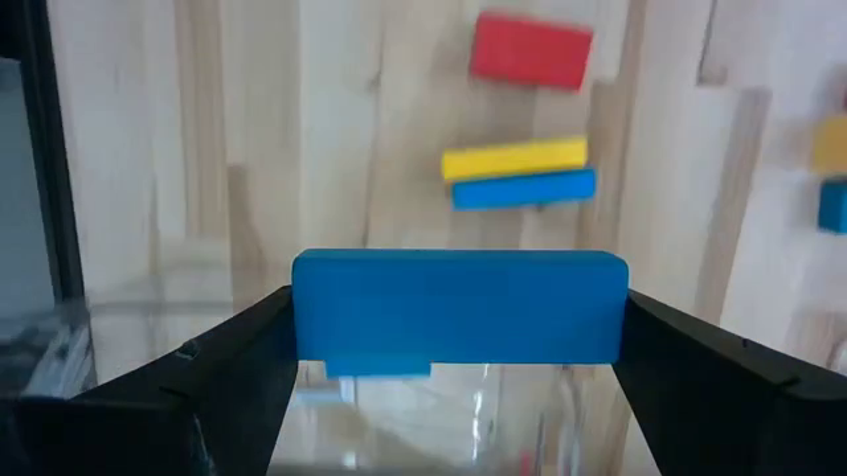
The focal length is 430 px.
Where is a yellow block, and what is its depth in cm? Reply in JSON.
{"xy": [515, 158], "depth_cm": 22.5}
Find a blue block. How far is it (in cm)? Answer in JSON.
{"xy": [459, 307], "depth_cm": 9.5}
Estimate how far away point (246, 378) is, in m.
0.074
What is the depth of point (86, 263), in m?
0.272
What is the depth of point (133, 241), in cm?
26.7
